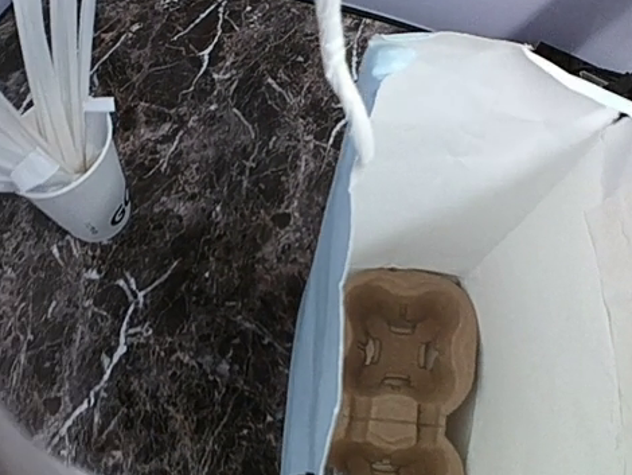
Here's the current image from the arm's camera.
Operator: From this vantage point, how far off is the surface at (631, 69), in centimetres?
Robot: 51.5 cm
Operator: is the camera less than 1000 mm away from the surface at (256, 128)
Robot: yes
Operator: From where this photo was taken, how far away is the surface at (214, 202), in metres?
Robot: 0.394 m
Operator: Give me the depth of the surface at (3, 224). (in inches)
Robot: 14.4 in
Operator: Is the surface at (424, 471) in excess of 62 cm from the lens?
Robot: no
